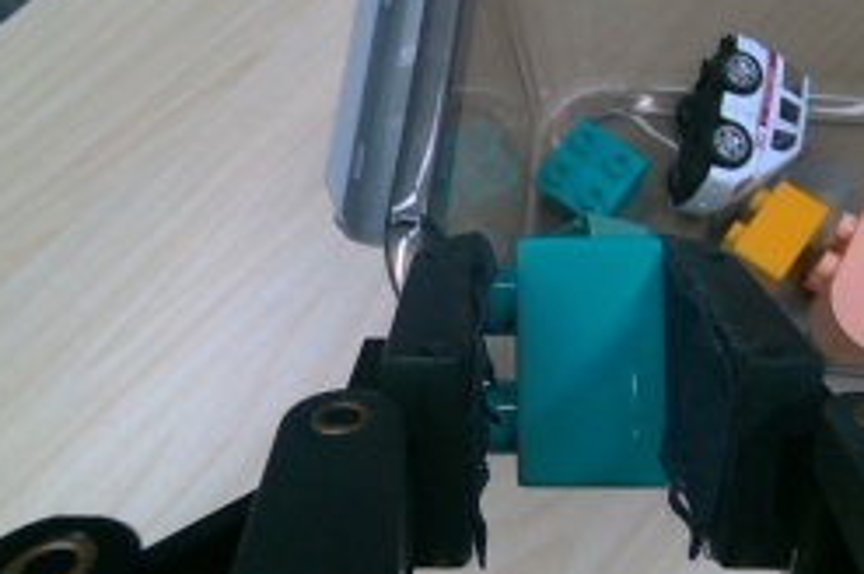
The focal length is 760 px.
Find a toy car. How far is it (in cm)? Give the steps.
Position in the image: (736, 117)
Endpoints: (729, 206), (752, 39)
Size in the image = √((752 − 729)² + (206 − 39)²) = 169 px
Real size ≈ 6.1 cm
Depth = focal length × real size ÷ size in the image = 760 × 6.1 ÷ 169 = 27.4 cm
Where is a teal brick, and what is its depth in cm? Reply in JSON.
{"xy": [589, 358], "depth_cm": 9.7}
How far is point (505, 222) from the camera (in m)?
0.26
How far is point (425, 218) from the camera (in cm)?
17.6
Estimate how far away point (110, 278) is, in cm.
32.4
